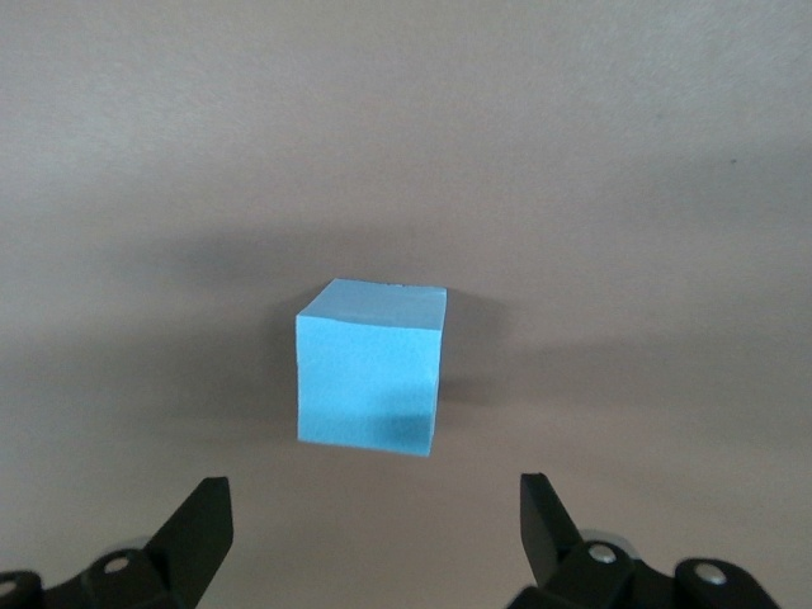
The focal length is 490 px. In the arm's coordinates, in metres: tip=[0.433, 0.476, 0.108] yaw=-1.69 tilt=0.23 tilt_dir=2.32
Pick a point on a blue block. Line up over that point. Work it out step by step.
Blue block: at (371, 368)
Spot straight below the gripper: (395, 426)
Offset right in the picture ≈ -0.009 m
Offset up in the picture ≈ 0.024 m
Picture right, in the arm's axes = (cos(yaw), sin(yaw)) = (cos(-1.69), sin(-1.69)) = (-0.119, -0.993)
Picture up, in the arm's axes = (-sin(yaw), cos(yaw)) = (0.993, -0.119)
Move = offset right * picture right + offset up * picture up = -0.009 * (-0.119, -0.993) + 0.024 * (0.993, -0.119) = (0.025, 0.006) m
Target = tip + move = (0.433, 0.476) + (0.025, 0.006) = (0.458, 0.482) m
Distance to move = sqrt(0.025^2 + 0.006^2) = 0.026 m
Lined up before moving (within 0.02 m)? 0.026 >= 0.02, so no
